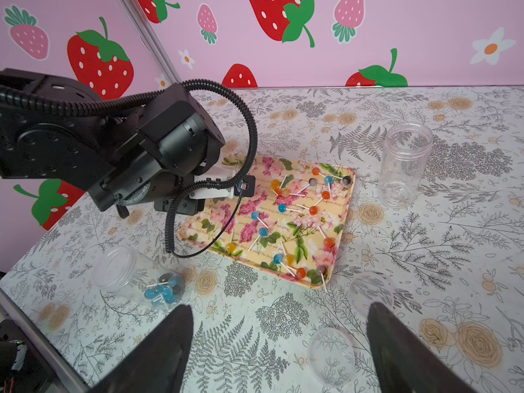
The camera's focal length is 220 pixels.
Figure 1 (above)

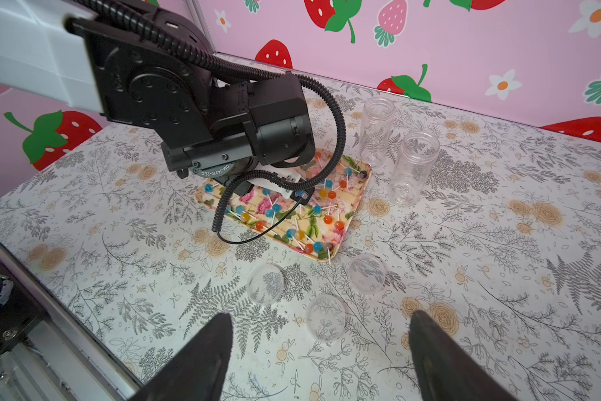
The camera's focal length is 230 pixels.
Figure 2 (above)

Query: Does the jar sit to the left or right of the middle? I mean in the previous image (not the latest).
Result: right
